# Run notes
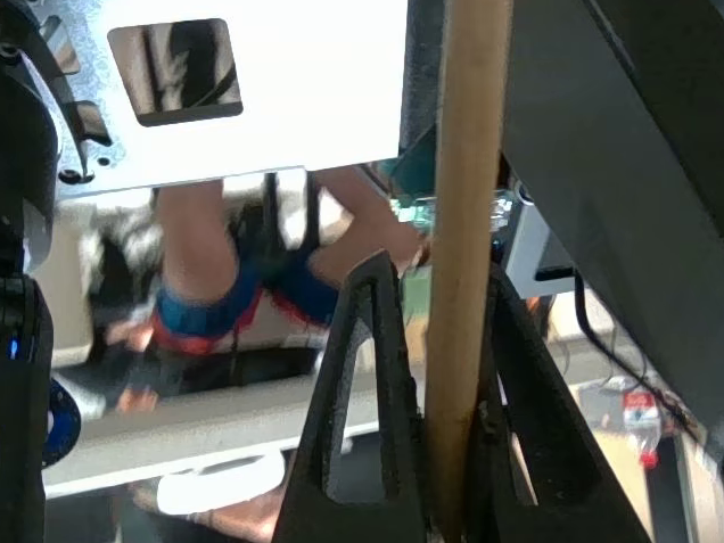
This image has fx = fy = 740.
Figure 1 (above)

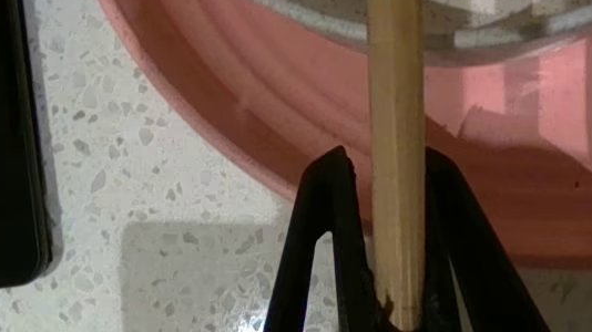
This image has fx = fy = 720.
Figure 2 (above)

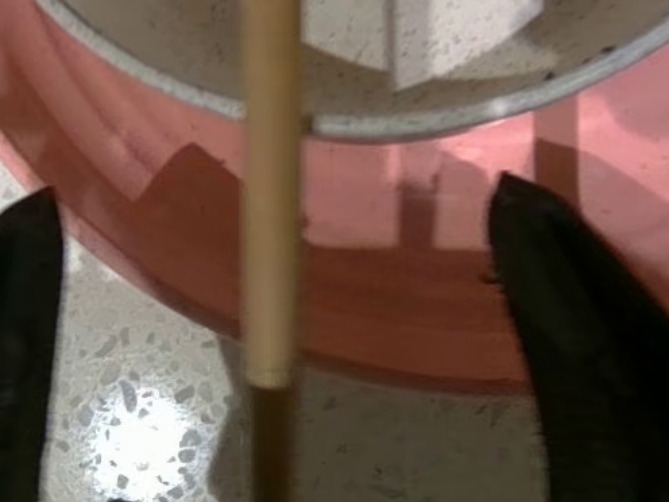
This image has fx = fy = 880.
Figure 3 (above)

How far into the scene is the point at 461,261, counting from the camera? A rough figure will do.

16cm

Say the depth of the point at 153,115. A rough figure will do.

16cm

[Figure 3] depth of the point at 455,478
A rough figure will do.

16cm

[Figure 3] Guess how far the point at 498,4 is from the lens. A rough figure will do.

16cm

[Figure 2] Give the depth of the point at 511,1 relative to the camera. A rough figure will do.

15cm

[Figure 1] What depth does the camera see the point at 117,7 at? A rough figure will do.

31cm

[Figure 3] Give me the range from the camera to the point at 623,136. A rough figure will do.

16cm

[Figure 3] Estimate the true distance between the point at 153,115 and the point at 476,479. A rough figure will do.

9cm

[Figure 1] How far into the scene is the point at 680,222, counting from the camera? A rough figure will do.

23cm

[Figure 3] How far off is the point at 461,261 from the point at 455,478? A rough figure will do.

4cm

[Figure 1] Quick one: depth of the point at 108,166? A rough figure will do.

37cm

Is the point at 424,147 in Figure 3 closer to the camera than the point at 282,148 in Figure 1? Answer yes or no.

yes

